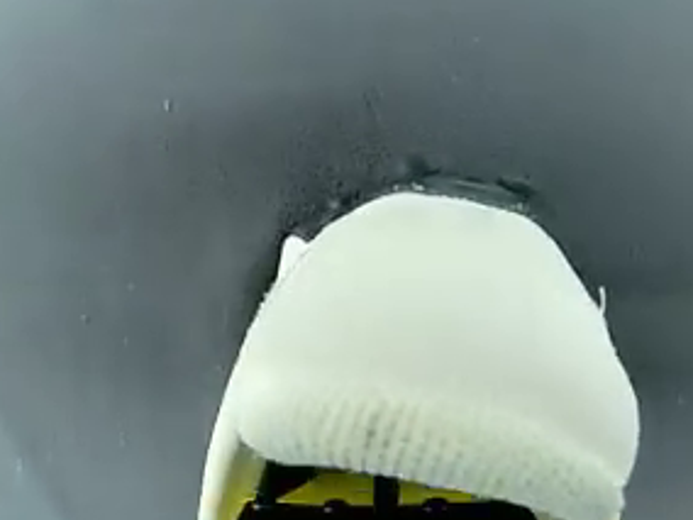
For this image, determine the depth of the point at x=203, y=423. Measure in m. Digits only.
0.167
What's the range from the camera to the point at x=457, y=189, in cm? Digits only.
15.3
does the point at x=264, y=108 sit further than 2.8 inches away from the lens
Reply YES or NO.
YES
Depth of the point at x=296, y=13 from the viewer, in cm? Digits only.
15.8
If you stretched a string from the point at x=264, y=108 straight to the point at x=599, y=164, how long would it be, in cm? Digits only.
10.9
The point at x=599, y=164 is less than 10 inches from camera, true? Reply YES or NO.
YES
